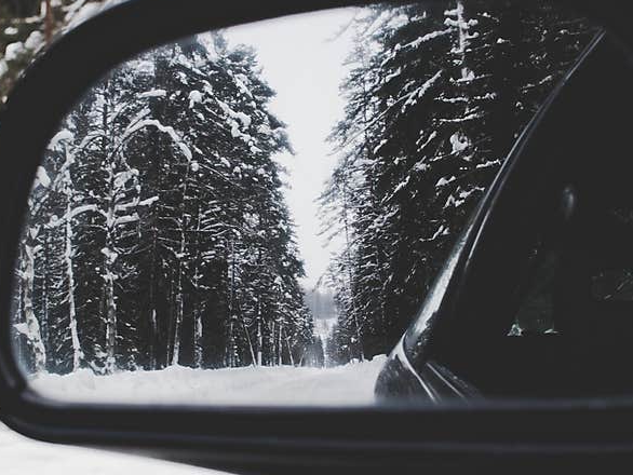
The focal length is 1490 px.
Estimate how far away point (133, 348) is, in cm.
39.7
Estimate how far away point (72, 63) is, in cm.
39.5
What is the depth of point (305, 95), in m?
0.371
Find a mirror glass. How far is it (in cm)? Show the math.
Position in the image: (274, 202)
Edge pixels: (15, 344), (594, 29)
Size in the image = √((594 − 15)² + (344 − 29)²) = 659 px
Actual size ≈ 17.0 cm
Depth = focal length × actual size ÷ size in the image = 1490 × 17.0 ÷ 659 = 38.4 cm
